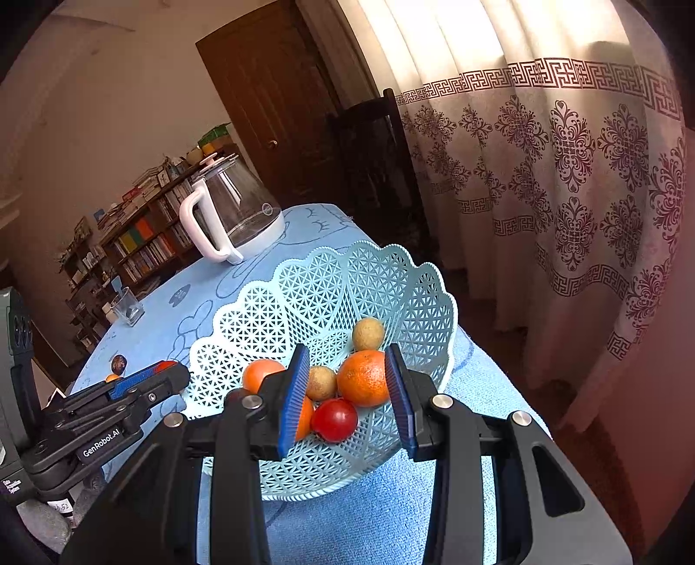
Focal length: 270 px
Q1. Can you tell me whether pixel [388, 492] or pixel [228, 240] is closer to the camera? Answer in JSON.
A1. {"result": "pixel [388, 492]"}

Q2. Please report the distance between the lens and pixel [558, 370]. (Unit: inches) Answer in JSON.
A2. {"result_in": 20.3}

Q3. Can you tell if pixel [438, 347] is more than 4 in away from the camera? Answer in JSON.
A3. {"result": true}

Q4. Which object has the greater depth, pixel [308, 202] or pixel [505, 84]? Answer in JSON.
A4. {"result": "pixel [308, 202]"}

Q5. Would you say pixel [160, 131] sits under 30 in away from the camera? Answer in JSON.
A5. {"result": false}

